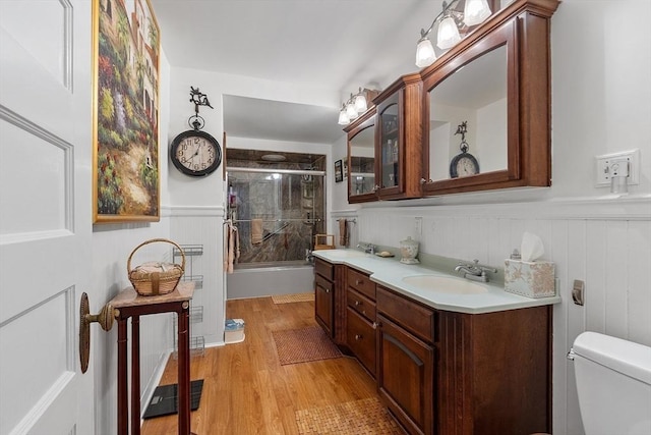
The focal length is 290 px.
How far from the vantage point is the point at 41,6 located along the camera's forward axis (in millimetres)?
473

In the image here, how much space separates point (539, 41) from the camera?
125cm

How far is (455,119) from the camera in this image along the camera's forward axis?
1.68m

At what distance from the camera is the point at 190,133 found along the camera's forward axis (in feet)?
8.59

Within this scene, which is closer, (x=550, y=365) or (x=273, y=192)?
(x=550, y=365)

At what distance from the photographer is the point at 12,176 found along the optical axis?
397mm

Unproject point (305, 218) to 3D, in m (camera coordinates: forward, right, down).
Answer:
(5.05, -0.34, 0.02)

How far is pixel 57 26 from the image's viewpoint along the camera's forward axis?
0.53 m

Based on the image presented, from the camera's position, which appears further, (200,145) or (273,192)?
(273,192)

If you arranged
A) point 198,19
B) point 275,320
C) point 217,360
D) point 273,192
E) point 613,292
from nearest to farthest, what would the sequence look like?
point 613,292 < point 198,19 < point 217,360 < point 275,320 < point 273,192

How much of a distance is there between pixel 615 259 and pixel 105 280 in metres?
2.00

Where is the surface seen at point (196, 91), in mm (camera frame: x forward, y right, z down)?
(2639, -1152, -1129)

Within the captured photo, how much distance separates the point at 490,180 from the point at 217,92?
242 centimetres

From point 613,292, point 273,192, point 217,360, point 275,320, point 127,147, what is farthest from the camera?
point 273,192

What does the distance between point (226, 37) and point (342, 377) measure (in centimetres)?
263

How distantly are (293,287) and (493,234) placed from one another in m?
3.31

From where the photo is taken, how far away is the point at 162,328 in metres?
2.29

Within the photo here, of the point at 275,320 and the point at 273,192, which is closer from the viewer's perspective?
the point at 275,320

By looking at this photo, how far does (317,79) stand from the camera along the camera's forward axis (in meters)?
2.86

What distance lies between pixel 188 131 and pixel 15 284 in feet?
8.21

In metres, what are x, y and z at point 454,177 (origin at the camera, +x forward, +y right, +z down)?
(1.64, 0.71, -0.22)

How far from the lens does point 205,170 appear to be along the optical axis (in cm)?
266

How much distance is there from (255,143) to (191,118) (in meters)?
1.62
